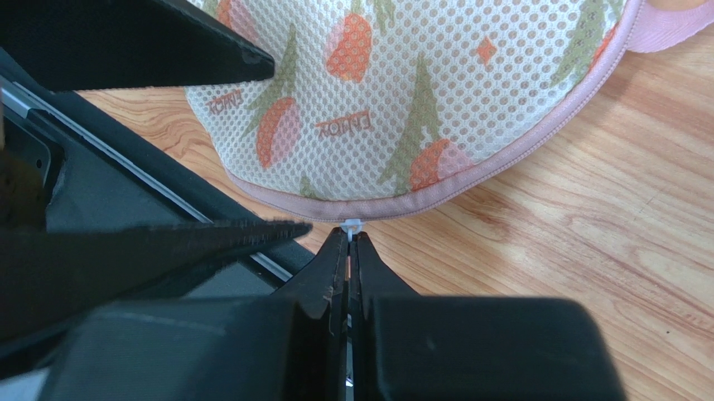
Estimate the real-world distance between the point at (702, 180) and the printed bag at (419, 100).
Approximately 10.6 cm
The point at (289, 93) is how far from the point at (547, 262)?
Approximately 12.5 cm
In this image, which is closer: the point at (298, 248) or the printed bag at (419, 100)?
The printed bag at (419, 100)
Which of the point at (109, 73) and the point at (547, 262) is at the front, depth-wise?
The point at (109, 73)
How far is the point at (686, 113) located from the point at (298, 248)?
Approximately 17.2 cm
